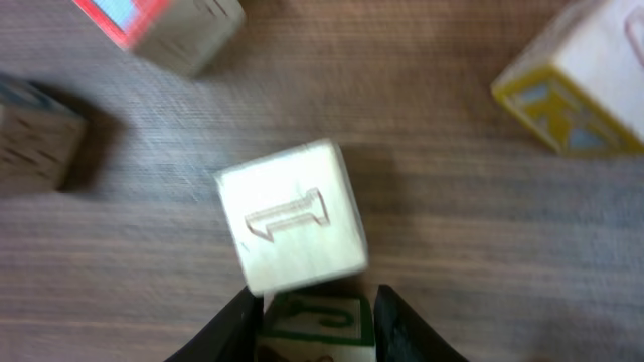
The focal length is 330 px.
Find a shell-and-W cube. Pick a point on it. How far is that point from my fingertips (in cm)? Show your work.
Where the fingertips would meet: at (318, 299), depth ≈ 9.5 cm
Shell-and-W cube: at (318, 327), depth ≈ 8.4 cm
Forward = object depth - fingertip depth = 8.4 - 9.5 = -1.1 cm
Right of the fingertips ≈ 0.0 cm
Down from the fingertips ≈ 0.3 cm
Straight-line distance = √(forward² + right² + down²) = √((-1.1)² + 0.0² + 0.3²) = 1.1 cm
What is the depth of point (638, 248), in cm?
9.6
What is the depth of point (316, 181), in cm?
7.4
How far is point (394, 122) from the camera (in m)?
0.101
